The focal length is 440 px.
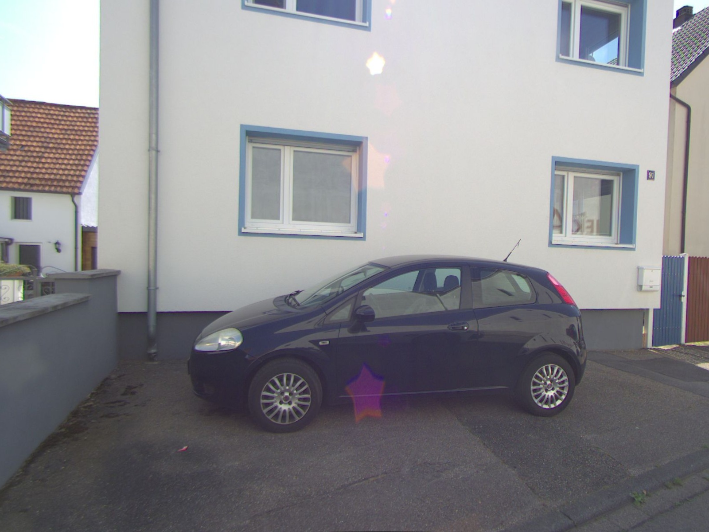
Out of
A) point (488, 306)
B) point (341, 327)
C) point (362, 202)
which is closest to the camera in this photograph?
point (341, 327)

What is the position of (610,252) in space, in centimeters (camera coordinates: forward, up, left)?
(716, 22, -438)

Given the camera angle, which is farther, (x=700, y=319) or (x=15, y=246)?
(x=15, y=246)

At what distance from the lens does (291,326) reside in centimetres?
369

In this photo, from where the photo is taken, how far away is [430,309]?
3.96 metres

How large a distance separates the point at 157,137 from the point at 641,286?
25.6 feet

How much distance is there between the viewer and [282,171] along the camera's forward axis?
6.34 meters

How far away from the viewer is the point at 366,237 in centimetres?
629

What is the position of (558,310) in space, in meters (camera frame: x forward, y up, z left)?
(4.10, -0.41, -1.98)

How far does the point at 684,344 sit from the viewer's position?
773 cm

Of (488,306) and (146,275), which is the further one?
(146,275)

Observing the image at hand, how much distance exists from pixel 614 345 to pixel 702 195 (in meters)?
8.31

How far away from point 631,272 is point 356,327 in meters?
5.95

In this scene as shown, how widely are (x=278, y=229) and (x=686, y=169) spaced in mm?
12670

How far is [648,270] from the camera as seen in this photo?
23.6ft

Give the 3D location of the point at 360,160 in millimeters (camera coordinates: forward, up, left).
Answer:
(6219, 1442, -92)

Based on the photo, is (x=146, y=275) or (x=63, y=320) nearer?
(x=63, y=320)

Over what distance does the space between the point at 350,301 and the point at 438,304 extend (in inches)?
37.7

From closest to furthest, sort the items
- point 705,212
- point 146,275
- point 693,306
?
point 146,275, point 693,306, point 705,212

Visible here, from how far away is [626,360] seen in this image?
638 centimetres

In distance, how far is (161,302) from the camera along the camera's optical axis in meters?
5.76

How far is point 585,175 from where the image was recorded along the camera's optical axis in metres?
7.60

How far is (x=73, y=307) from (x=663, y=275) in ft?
29.9
